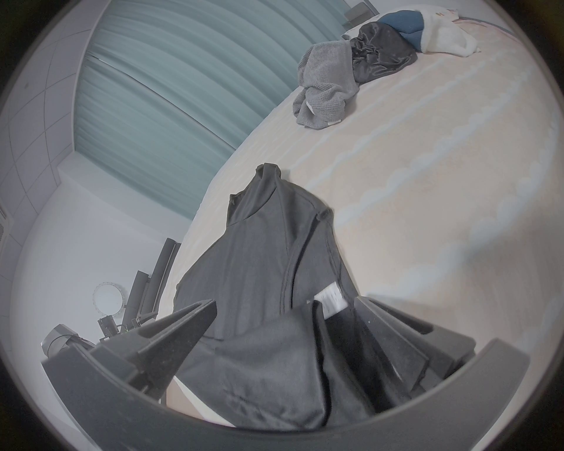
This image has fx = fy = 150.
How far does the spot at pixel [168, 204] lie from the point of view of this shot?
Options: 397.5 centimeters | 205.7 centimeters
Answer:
205.7 centimeters
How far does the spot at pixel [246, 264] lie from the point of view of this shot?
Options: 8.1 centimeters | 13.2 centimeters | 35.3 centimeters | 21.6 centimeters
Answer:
21.6 centimeters
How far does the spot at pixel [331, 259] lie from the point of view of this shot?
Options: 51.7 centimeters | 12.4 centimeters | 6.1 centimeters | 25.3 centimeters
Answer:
12.4 centimeters
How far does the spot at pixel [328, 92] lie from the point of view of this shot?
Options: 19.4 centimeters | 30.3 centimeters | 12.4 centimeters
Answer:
19.4 centimeters
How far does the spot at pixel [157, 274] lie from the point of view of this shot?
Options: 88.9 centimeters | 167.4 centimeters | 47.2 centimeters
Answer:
167.4 centimeters
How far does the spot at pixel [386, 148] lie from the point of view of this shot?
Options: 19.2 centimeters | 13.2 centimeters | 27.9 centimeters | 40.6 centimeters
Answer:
13.2 centimeters
